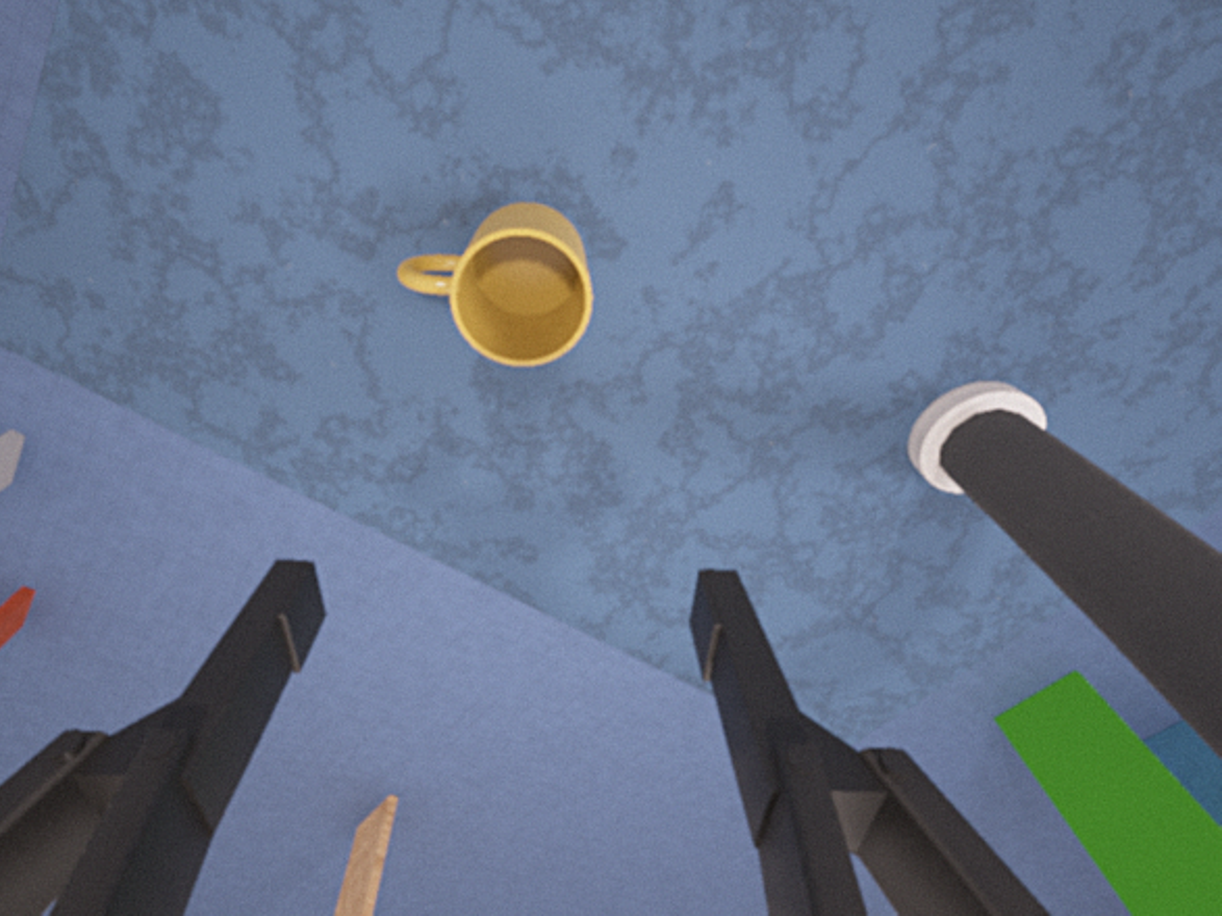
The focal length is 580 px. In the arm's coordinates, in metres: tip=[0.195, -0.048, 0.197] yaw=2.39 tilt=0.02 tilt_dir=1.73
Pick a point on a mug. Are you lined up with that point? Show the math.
Mug: at (515, 284)
Going straight down, the gripper lands at: (537, 271)
Gap right in the picture ≈ -0.015 m
Gap up in the picture ≈ -0.009 m
Picture right, in the arm's axes = (cos(yaw), sin(yaw)) = (cos(2.39), sin(2.39)) = (-0.731, 0.683)
Picture up, in the arm's axes = (-sin(yaw), cos(yaw)) = (-0.683, -0.731)
Move = gap right * picture right + gap up * picture up = -0.015 * (-0.731, 0.683) + (-0.009) * (-0.683, -0.731) = (0.017, -0.004) m
New position = tip + move = (0.195, -0.048) + (0.017, -0.004) = (0.212, -0.052) m
Distance to move = sqrt(0.017^2 + (-0.004)^2) = 0.017 m
Lined up (within 0.02 m)? 0.017 < 0.02, so yes
